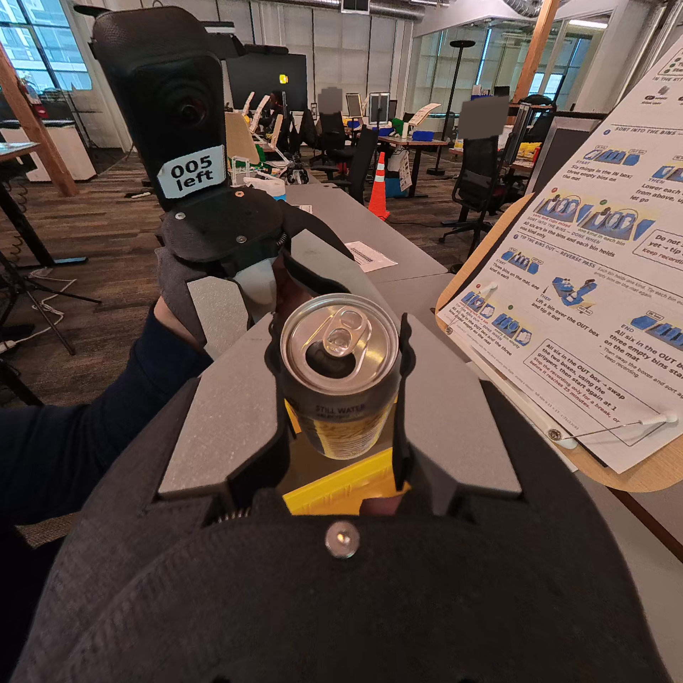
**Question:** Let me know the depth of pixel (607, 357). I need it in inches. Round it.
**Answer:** approx. 12 inches

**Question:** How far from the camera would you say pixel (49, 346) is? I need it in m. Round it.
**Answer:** approx. 1.68 meters

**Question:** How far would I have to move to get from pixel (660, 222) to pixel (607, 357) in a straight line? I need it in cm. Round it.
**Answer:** approx. 15 centimeters

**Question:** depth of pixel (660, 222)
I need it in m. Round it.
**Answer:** approx. 0.29 meters

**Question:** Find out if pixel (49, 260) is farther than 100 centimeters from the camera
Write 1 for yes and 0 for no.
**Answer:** 1

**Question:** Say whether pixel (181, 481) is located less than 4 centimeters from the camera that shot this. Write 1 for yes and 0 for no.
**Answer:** 0

